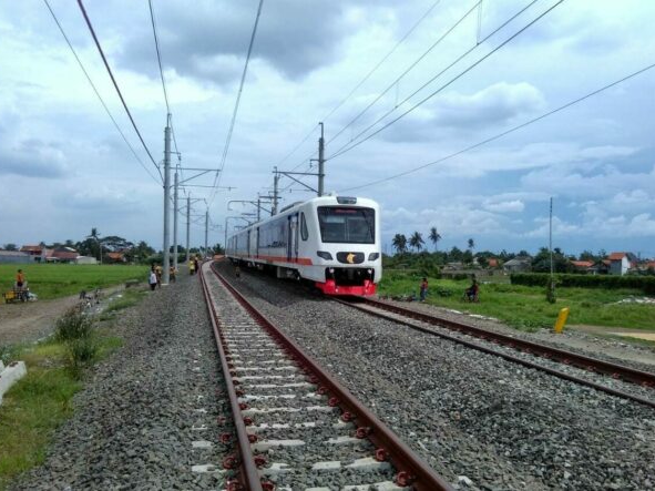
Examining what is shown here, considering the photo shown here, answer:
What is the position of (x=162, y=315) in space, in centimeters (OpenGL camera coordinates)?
(-461, -195, -1744)

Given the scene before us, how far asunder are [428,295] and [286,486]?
2348 centimetres

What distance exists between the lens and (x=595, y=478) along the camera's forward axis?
194 inches

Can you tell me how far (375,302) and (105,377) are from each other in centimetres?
1127

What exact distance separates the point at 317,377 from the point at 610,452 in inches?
144

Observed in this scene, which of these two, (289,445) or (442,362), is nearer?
(289,445)

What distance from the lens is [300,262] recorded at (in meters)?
20.9

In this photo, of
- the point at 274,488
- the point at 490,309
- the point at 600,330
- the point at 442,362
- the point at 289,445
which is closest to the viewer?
the point at 274,488

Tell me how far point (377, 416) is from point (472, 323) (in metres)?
10.0

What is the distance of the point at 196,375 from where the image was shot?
8.43 meters

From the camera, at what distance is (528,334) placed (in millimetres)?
14726

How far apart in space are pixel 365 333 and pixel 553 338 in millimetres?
4826

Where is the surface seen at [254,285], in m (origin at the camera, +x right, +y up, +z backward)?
(-3.31, -1.81, -28.30)

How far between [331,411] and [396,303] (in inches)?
613

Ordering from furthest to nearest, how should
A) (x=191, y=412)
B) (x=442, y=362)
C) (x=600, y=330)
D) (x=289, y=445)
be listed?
(x=600, y=330) → (x=442, y=362) → (x=191, y=412) → (x=289, y=445)

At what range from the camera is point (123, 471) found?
4.87 metres

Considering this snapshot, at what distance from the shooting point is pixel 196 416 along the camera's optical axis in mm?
6386

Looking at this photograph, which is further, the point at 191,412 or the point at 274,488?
the point at 191,412

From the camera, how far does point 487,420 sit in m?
6.39

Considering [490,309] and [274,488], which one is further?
[490,309]

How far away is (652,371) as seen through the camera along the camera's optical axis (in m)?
9.65

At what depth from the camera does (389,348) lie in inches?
412

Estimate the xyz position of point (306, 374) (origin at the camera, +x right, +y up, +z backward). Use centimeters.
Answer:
(-28, -174, -845)
